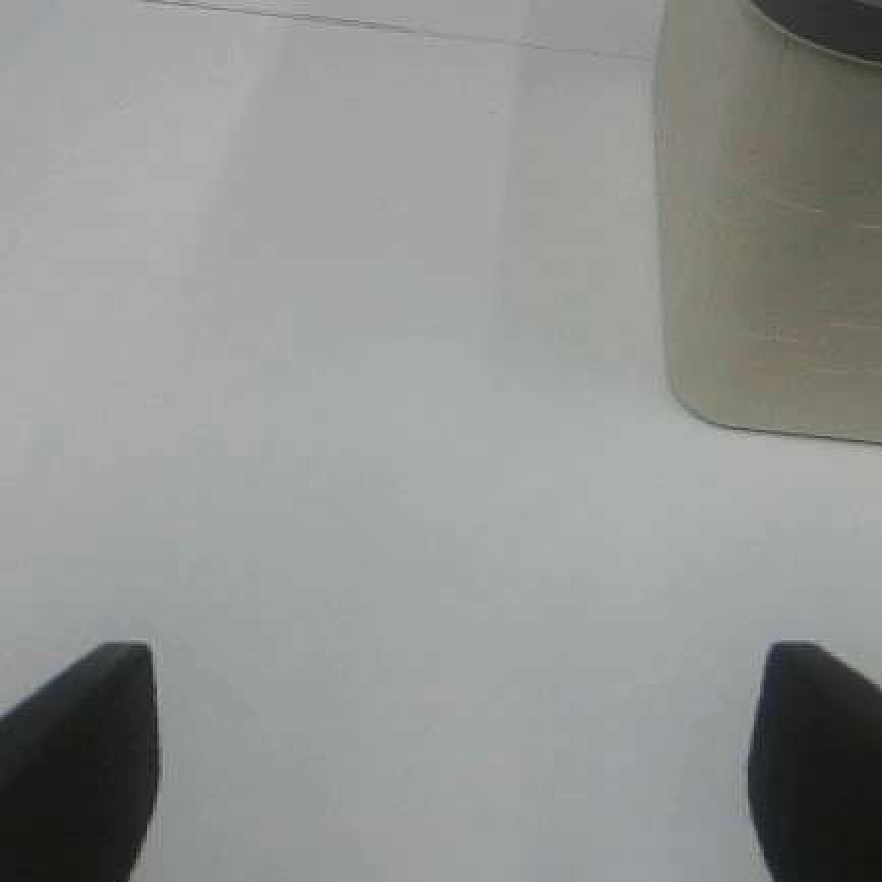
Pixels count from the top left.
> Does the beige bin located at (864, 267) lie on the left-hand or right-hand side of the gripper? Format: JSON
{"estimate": "right"}
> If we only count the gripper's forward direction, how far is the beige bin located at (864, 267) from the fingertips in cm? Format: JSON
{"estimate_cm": 28.4}
